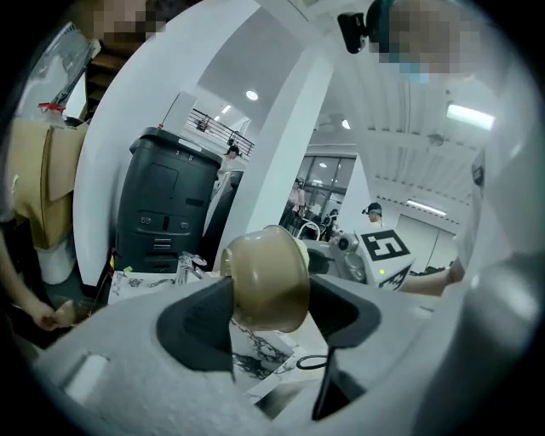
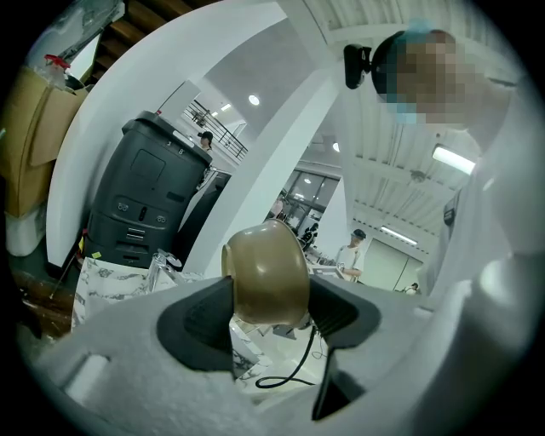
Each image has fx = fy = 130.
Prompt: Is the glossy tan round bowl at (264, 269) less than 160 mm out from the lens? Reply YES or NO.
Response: YES

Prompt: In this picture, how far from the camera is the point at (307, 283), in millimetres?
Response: 83

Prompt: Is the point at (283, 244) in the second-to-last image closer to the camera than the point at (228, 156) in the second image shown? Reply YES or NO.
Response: YES

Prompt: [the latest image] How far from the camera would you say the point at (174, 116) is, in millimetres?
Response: 1125

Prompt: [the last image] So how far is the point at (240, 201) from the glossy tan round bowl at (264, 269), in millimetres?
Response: 567

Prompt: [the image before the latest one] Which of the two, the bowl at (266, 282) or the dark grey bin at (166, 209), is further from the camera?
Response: dark grey bin

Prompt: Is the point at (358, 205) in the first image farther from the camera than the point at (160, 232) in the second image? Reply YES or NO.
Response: YES

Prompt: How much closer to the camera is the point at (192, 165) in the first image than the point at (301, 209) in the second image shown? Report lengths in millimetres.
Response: 5585

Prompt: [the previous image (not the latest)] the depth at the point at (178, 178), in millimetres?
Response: 604

